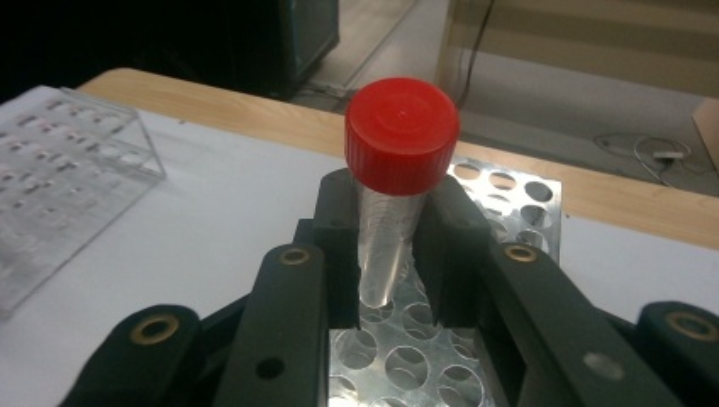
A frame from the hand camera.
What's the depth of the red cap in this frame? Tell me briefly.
Along the camera's viewing axis, the red cap is 2in out.

